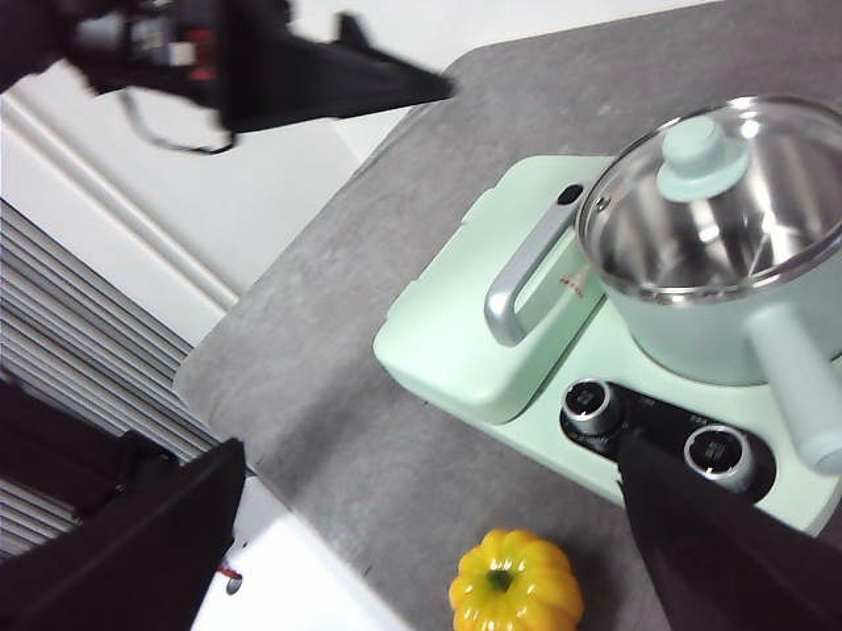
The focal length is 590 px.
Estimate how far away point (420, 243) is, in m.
0.754
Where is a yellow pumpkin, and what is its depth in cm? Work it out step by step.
Position in the image: (516, 584)
Opposite edges: (454, 580), (576, 580)
Apparent span = 576 - 454 = 122 px
Actual span: about 7.6 cm
Distance = focal length * actual span / apparent span = 590 * 7.6 / 122 = 36.8 cm
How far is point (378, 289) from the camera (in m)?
0.738
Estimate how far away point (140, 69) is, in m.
0.316
